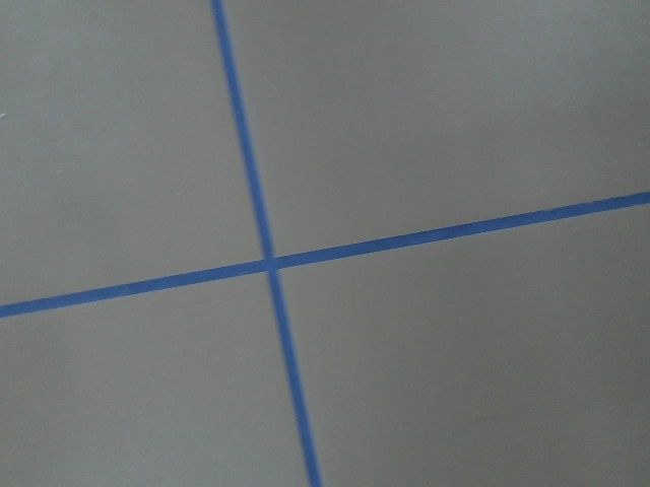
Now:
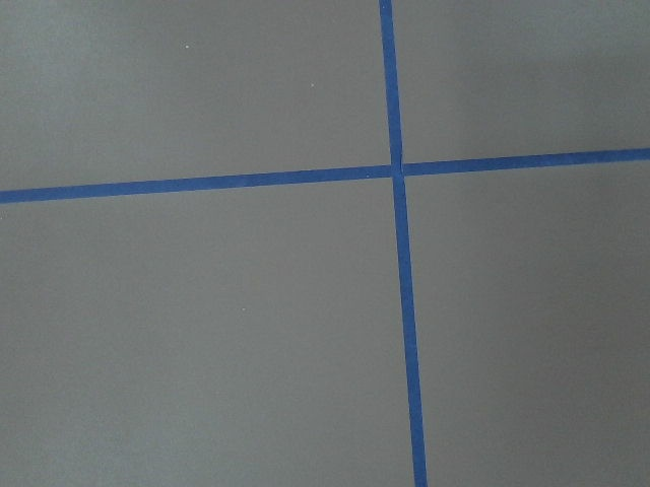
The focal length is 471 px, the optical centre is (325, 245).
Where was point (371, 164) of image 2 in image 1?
[244, 261]
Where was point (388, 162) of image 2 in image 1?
[260, 258]
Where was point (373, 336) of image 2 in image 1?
[262, 428]
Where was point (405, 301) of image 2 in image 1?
[291, 390]
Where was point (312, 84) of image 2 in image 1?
[181, 192]
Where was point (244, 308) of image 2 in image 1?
[136, 413]
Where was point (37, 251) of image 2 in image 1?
out of view
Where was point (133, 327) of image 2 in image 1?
[33, 441]
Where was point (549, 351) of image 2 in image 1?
[437, 426]
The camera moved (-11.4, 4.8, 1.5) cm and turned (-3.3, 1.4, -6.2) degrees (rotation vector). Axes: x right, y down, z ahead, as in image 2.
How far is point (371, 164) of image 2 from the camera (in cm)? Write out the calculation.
In image 1: (244, 261)
Lens distortion: small
Without the rotation = (244, 261) rotated by (3.3, -1.4, 6.2) degrees = (232, 224)
Shift in x = 232 - 371 = -139 px
Pixels from centre = 232 - 325 = -93 px
Depth = (focal length * move right - pixels from centre * move ahead) / shift = (471 * (-11.4) - (-93) * 1.5) / (-139) = (-5369.4 - (-139.5)) / (-139) = -5229.9 / (-139) = 37.6 cm
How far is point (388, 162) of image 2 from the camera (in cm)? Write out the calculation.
In image 1: (260, 258)
Lens distortion: small
Without the rotation = (260, 258) rotated by (3.3, -1.4, 6.2) degrees = (249, 223)
Shift in x = 249 - 388 = -139 px
Pixels from centre = 249 - 325 = -76 px
Depth = (focal length * move right - pixels from centre * move ahead) / shift = (471 * (-11.4) - (-76) * 1.5) / (-139) = (-5369.4 - (-114)) / (-139) = -5255.4 / (-139) = 37.8 cm
